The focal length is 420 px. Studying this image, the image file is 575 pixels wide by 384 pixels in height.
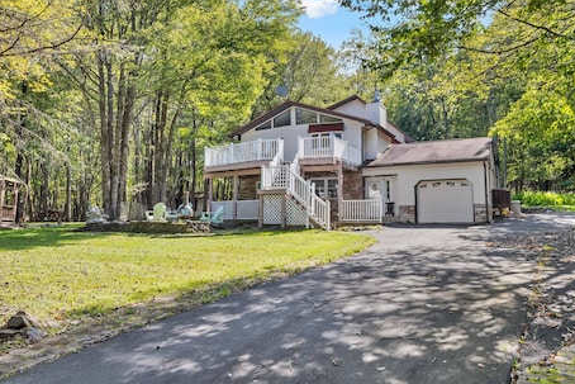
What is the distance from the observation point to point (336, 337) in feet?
13.2

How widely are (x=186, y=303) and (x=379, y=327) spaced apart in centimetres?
245

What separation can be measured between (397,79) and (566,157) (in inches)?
1440

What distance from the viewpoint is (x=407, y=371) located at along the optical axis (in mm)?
3273

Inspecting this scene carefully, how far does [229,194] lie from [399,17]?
32.8m

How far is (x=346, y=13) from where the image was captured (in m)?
6.11

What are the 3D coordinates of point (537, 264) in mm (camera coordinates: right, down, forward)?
(4674, 1337, 7786)

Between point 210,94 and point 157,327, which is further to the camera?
point 210,94

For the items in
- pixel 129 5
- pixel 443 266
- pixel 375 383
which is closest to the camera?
pixel 375 383

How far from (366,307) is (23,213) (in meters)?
26.1

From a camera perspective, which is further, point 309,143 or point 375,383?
point 309,143

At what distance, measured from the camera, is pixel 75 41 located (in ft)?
15.1

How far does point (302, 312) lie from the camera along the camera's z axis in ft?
16.1

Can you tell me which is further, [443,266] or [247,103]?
[247,103]

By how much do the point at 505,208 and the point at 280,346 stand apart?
22.5 m

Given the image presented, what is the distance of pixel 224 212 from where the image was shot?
19.8 m

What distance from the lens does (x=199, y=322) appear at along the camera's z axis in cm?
459

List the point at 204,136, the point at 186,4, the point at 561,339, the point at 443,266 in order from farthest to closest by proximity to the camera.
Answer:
the point at 204,136 > the point at 186,4 > the point at 443,266 > the point at 561,339

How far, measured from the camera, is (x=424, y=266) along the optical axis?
25.5ft

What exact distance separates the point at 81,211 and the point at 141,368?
35.6 m

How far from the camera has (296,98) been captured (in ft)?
111

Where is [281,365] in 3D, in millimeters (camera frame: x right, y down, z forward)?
(-42, 1381, 3416)

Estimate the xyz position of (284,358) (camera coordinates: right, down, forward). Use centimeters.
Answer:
(-2, 138, 357)
